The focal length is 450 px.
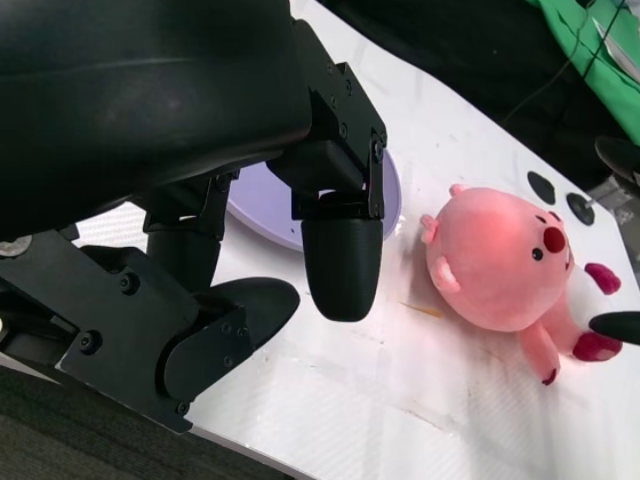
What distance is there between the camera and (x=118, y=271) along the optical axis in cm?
8.6

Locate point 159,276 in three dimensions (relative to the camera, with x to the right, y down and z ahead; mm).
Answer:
(-33, 8, 94)

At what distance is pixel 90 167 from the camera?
2.40 inches

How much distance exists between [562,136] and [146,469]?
1.019 metres

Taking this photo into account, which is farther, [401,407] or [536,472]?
[536,472]

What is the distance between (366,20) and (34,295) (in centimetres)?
96.3

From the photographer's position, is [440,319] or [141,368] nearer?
[141,368]

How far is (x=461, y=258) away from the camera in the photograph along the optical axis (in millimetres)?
343

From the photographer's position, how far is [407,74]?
0.587m

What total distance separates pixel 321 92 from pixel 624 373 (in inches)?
22.40

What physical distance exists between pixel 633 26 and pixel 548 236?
1216mm

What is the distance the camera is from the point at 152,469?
2.537ft

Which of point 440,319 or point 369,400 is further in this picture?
point 440,319

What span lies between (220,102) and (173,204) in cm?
6.7

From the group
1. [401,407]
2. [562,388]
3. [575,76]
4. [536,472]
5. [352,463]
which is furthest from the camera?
[575,76]

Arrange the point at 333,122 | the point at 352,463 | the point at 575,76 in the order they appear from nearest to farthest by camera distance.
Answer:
the point at 333,122 → the point at 352,463 → the point at 575,76

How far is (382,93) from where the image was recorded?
0.526 meters

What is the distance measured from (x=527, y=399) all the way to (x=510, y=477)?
79mm

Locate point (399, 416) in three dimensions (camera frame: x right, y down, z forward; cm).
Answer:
(5.5, 12.3, 31.1)

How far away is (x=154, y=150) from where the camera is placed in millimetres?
66

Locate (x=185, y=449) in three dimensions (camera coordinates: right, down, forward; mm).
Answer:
(-246, 386, 817)

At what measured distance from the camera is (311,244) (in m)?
0.141

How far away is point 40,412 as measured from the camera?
2.386 ft
